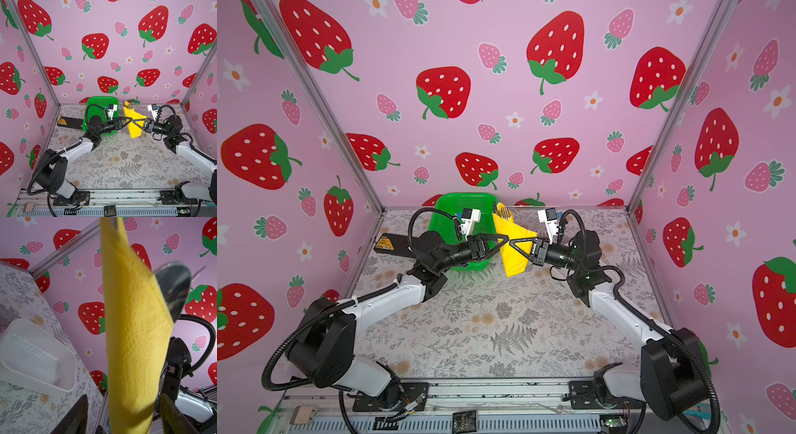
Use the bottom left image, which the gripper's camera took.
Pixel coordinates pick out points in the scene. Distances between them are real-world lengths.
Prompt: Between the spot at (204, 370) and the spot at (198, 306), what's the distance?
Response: 13.1 inches.

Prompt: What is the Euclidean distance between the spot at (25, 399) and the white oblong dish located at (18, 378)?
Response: 3.0 inches.

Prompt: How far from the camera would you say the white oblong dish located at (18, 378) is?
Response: 12.3 inches.

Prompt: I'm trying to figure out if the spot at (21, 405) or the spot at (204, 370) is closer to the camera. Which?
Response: The spot at (21, 405).

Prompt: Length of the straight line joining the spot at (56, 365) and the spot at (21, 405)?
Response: 6.7 inches.

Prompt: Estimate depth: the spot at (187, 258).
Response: 21.5 inches.

